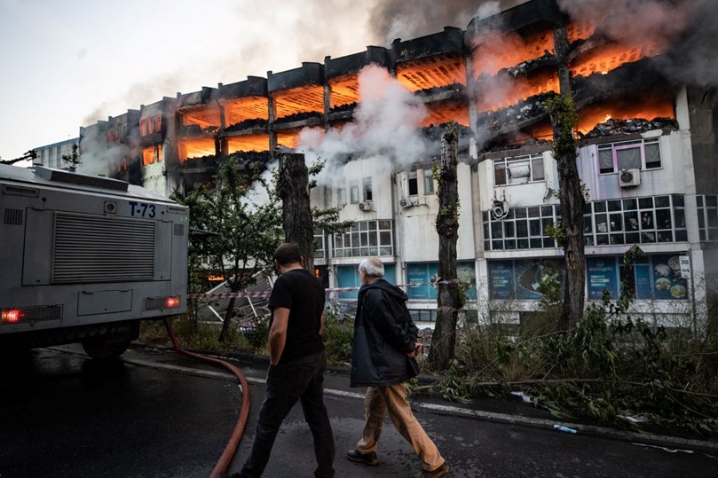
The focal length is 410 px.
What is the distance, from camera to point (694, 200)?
19360 millimetres

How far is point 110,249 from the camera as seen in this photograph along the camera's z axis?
5475 mm

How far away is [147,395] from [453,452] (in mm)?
4011

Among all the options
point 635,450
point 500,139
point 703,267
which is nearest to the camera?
point 635,450

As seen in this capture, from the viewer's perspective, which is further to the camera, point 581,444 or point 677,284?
point 677,284

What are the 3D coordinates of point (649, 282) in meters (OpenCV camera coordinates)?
(15.08, 2.25, 20.45)

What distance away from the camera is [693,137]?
19.5 meters

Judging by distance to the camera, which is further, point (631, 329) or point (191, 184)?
point (191, 184)

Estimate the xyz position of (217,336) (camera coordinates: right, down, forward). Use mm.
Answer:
(-3035, 2108, 9059)

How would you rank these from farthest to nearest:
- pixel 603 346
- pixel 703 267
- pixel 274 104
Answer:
pixel 274 104
pixel 703 267
pixel 603 346

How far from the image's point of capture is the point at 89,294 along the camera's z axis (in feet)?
17.1

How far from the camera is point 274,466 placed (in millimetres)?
3374

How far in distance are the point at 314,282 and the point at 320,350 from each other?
20.2 inches

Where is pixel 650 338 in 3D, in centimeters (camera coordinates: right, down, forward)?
(342, 116, 462)

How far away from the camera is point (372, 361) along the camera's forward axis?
3.22 metres

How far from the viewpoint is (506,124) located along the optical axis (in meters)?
25.2

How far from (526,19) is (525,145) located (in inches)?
296

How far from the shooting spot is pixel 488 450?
357 centimetres

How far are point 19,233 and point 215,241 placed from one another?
4.41 metres

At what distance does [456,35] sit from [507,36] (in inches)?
130

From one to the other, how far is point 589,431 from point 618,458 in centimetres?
56

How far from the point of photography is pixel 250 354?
770 centimetres
